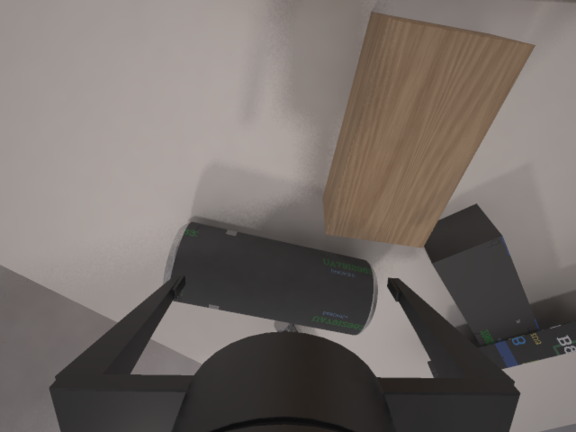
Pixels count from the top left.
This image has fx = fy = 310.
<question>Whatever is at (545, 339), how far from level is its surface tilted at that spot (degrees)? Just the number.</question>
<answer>62</answer>
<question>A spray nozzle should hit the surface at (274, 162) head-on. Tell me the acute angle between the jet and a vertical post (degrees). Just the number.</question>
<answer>0</answer>
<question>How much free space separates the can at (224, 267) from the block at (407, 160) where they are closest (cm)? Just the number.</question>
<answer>3</answer>
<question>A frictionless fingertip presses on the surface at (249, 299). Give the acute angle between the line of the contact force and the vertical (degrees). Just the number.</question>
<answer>14</answer>
